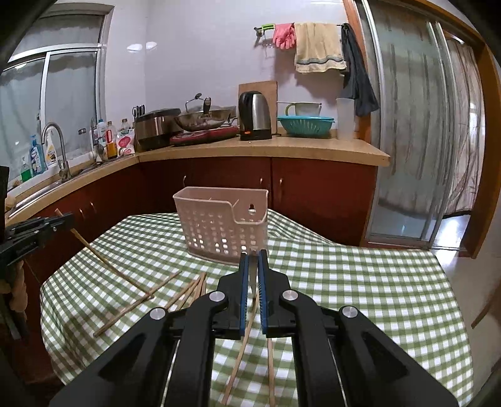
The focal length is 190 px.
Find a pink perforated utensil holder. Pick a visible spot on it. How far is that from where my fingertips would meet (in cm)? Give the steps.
Where the fingertips would meet: pixel (253, 263), depth ≈ 12.9 cm
Pink perforated utensil holder: pixel (223, 222), depth ≈ 35.0 cm
Ahead = object depth - fingertip depth = 35.0 - 12.9 = 22.1 cm
Right of the fingertips ≈ -5.3 cm
Down from the fingertips ≈ -1.6 cm
Total distance = √(ahead² + right² + down²) = √(22.1² + (-5.3)² + (-1.6)²) = 22.8 cm
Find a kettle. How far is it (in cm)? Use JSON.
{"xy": [253, 105], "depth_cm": 73.6}
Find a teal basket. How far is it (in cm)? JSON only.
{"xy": [303, 126], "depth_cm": 82.0}
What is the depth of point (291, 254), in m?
0.411
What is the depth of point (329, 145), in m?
0.641
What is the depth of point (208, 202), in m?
0.335
